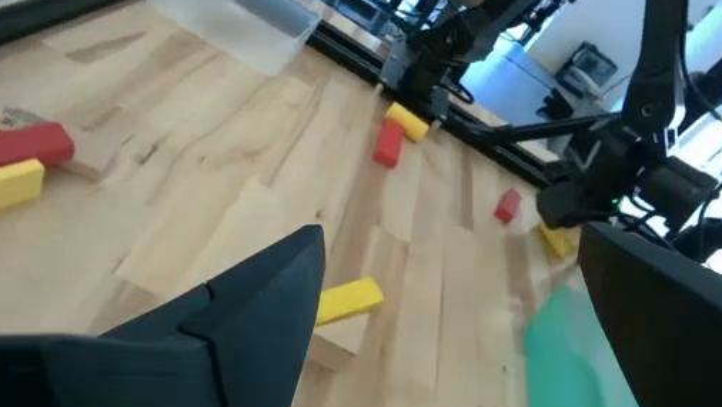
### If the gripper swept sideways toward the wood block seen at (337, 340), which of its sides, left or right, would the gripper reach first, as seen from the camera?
right

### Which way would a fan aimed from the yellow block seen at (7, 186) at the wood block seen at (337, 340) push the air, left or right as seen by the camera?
right

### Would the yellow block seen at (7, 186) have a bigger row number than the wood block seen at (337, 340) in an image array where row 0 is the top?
no

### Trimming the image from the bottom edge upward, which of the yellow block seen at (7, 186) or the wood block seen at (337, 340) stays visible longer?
the yellow block

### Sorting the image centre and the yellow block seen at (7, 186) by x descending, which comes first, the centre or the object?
the centre

